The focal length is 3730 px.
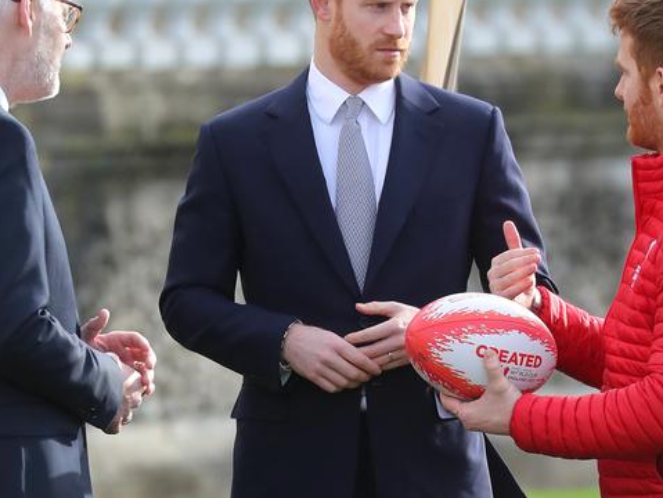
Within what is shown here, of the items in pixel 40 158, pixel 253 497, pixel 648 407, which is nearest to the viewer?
pixel 648 407

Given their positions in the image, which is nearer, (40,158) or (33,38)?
(33,38)

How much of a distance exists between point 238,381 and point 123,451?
631mm

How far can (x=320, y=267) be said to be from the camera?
29.3 ft

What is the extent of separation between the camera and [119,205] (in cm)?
1558

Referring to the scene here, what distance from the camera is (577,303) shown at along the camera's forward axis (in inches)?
689

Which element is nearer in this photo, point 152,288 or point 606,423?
point 606,423

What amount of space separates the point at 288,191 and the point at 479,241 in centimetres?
52

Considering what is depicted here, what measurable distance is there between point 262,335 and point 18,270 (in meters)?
1.20

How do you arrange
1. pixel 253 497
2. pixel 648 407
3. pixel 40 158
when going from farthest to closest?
pixel 40 158
pixel 253 497
pixel 648 407

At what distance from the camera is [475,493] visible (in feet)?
29.5

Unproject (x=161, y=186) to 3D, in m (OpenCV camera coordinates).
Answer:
(-0.72, -0.27, 15.73)

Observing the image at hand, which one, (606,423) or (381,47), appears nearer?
(606,423)

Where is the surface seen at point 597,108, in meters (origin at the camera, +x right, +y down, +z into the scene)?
(1.25, -0.66, 17.55)

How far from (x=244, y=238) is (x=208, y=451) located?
6.81m

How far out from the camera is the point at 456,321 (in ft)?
26.5

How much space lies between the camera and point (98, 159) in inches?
610

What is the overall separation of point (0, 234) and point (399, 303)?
1.38 m

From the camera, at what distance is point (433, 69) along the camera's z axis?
10.2 meters

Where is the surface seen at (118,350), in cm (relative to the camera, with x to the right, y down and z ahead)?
(-52, 25, 904)

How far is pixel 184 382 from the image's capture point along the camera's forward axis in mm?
15880

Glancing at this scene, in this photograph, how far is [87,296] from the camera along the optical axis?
15.4m

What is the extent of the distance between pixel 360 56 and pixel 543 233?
8141mm
